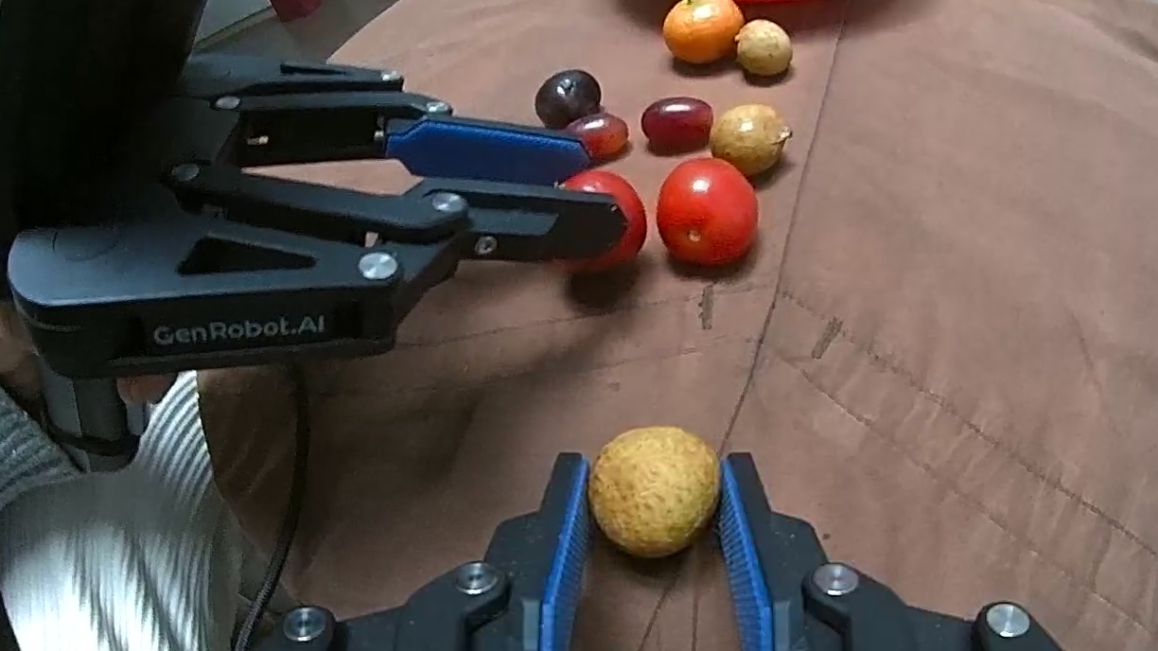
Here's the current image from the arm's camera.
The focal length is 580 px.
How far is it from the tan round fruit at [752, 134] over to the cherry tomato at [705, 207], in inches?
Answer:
Best guess: 1.7 inches.
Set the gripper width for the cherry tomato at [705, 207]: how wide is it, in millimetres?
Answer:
Best guess: 30 millimetres.
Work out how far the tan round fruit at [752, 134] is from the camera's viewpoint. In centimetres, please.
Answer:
Approximately 18.7 centimetres.
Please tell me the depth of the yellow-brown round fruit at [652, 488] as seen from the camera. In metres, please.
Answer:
0.108 metres from the camera.
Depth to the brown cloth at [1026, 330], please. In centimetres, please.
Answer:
14.4 centimetres or so.
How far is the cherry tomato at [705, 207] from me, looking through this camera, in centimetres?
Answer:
Roughly 16.3 centimetres.
